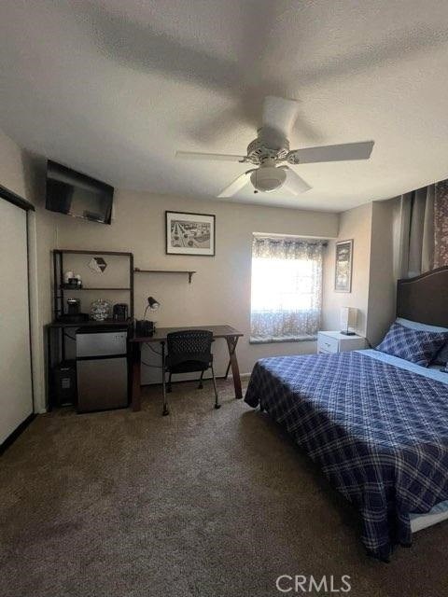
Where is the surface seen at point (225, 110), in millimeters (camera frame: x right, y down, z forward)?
(8, -1132, 1567)

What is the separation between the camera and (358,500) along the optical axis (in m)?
1.32

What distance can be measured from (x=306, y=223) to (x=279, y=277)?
2.88ft

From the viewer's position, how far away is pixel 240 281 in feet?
11.9

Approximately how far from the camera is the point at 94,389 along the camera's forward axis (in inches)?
104

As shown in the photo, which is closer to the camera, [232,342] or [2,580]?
[2,580]

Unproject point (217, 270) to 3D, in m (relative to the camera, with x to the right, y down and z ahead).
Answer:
(-0.08, -0.38, 3.51)

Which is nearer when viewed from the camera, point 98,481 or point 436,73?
point 436,73

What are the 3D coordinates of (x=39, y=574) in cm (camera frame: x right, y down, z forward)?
(-84, 125, 118)

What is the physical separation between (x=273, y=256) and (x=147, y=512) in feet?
10.7

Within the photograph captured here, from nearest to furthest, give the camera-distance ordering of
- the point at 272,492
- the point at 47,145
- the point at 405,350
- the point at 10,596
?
the point at 10,596 < the point at 272,492 < the point at 47,145 < the point at 405,350

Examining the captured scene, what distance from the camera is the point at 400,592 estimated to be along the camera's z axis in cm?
112

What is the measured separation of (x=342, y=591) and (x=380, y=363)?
190cm

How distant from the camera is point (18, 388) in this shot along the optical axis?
2229 millimetres

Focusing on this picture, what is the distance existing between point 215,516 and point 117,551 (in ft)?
1.70

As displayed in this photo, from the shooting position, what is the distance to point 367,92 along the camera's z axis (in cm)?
140

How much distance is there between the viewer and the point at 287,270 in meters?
3.99

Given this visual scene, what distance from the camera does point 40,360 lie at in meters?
2.53

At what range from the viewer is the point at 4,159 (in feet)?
6.32

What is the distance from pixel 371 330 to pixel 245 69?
3.23 m

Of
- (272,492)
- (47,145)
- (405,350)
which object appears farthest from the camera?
(405,350)

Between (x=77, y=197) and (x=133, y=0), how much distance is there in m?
1.91

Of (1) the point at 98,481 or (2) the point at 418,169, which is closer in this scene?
(1) the point at 98,481
